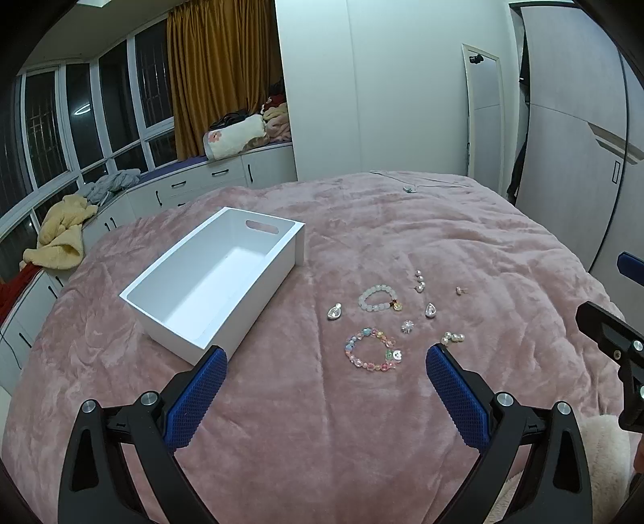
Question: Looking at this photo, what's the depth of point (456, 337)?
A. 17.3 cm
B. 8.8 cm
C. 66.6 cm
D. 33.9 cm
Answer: D. 33.9 cm

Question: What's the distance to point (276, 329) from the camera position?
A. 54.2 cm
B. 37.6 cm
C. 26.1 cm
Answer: B. 37.6 cm

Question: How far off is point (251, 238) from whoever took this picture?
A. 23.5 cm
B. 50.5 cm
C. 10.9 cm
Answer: B. 50.5 cm

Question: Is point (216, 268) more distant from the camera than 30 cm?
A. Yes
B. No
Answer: A. Yes

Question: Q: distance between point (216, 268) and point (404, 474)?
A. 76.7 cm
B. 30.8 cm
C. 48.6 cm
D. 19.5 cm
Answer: C. 48.6 cm

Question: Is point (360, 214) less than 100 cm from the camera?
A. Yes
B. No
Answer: A. Yes

